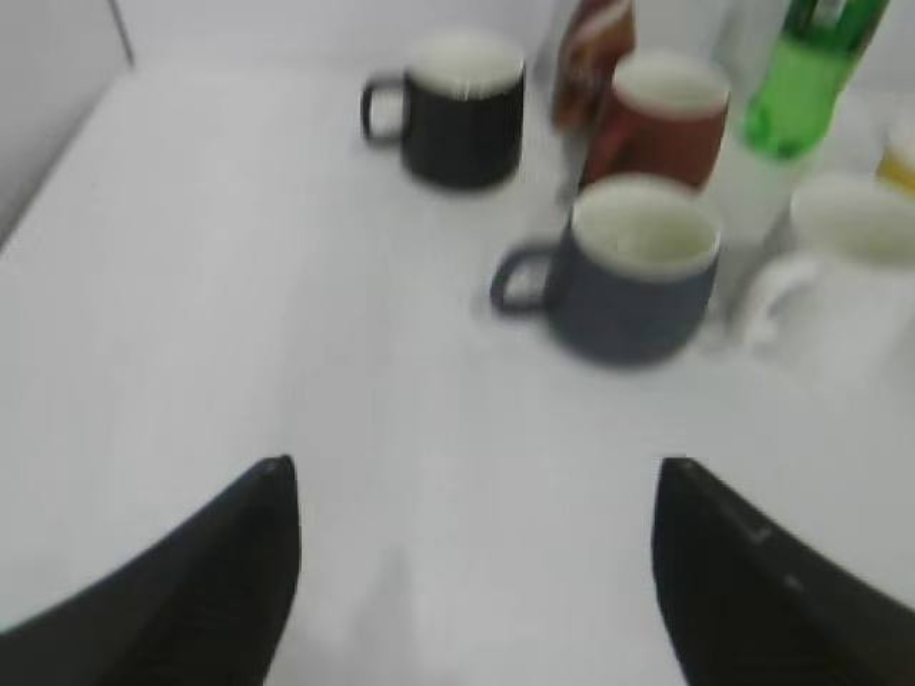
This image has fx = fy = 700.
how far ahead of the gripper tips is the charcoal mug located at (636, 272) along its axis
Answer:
227 mm more.
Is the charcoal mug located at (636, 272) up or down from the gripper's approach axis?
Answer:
Move down.
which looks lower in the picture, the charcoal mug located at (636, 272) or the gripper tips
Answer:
In the picture, the gripper tips appear lower than the charcoal mug located at (636, 272).
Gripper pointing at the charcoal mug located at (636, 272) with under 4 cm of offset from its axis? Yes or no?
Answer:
no
